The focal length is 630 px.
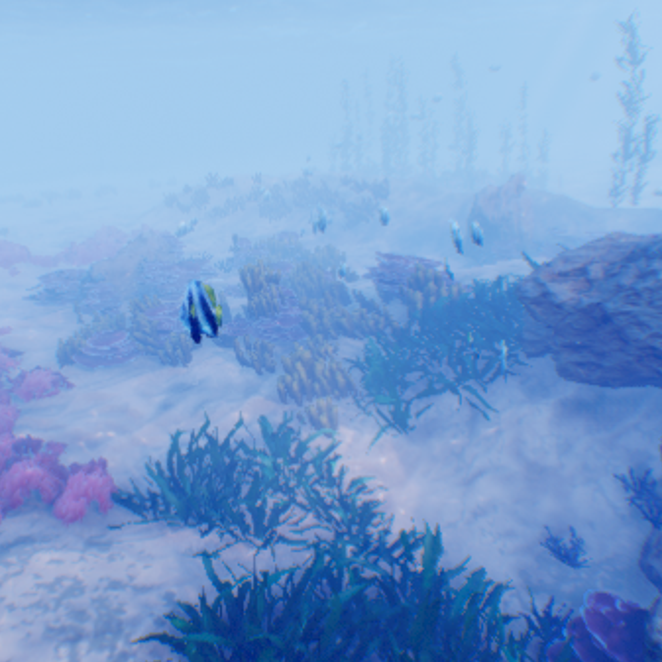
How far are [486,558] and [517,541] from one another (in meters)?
0.63

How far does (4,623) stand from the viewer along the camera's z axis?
653cm

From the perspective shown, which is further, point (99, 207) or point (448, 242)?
point (99, 207)

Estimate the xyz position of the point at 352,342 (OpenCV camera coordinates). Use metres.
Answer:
(0.37, 0.26, 14.14)

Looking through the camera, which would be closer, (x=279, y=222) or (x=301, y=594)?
(x=301, y=594)

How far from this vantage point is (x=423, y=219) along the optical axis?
26554 millimetres

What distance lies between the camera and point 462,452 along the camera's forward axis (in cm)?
1077

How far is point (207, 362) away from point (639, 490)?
29.1 ft

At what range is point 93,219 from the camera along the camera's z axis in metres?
35.8

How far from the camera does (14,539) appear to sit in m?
8.02

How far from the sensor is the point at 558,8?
6663cm

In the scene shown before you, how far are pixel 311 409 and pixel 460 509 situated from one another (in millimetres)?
3003

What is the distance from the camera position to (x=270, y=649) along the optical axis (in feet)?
19.4

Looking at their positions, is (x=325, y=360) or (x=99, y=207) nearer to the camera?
(x=325, y=360)

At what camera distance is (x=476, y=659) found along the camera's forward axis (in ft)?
24.5

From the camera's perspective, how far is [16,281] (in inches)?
835

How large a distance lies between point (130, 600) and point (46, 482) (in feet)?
9.60

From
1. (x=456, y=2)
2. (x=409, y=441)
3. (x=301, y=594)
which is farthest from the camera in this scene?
(x=456, y=2)

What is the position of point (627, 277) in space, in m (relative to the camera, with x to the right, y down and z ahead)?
(3.81, -0.70, 9.06)

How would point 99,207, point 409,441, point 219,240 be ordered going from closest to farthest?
point 409,441, point 219,240, point 99,207

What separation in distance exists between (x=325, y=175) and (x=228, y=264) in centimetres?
1120

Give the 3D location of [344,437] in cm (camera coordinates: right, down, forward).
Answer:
(16, 189, 1139)

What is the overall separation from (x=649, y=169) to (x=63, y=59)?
63570 millimetres
